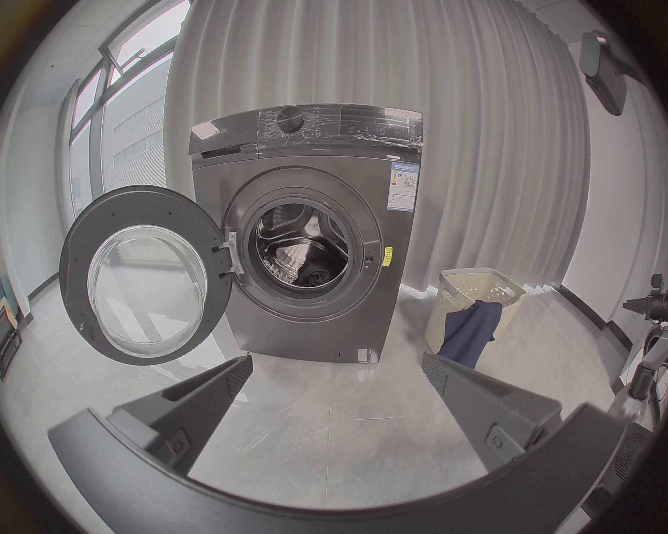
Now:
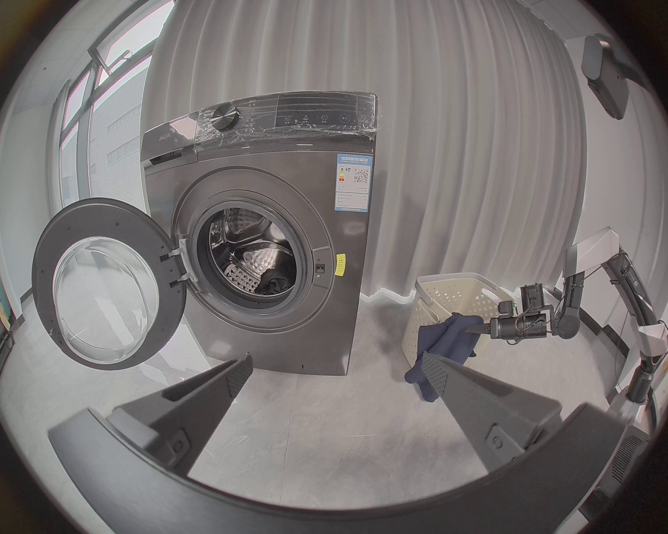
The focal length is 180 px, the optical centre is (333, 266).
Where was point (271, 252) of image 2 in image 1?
[304, 248]
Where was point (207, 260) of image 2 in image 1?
[253, 253]
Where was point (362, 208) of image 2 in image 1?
[409, 208]
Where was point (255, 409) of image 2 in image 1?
[294, 397]
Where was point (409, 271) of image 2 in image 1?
[427, 267]
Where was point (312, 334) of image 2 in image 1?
[353, 321]
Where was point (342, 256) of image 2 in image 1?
[390, 248]
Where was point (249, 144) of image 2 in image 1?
[315, 146]
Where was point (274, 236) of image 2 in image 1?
[309, 233]
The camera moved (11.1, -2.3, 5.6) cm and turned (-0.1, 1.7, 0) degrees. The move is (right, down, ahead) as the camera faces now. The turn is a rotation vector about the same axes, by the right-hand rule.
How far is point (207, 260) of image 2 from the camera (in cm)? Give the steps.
Match in image 1: (253, 253)
Lens distortion: too large to triangulate
Depth ≈ 46.5 cm
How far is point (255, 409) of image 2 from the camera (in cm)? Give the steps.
Match in image 1: (294, 397)
Lens distortion: too large to triangulate
Depth ≈ 48.0 cm
